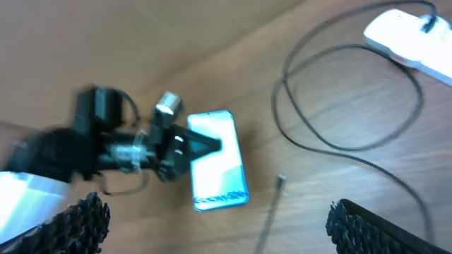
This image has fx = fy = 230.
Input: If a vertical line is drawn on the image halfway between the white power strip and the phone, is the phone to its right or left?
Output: left
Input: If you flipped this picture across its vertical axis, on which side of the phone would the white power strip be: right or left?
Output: left
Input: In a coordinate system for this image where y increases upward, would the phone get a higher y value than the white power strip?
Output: no
